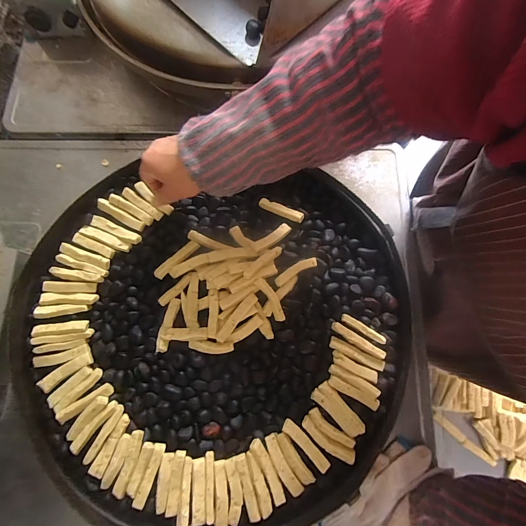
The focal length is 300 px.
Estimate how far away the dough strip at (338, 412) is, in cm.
40.3
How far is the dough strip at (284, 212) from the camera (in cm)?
47.7
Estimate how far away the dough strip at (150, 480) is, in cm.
39.1
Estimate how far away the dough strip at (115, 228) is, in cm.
46.6
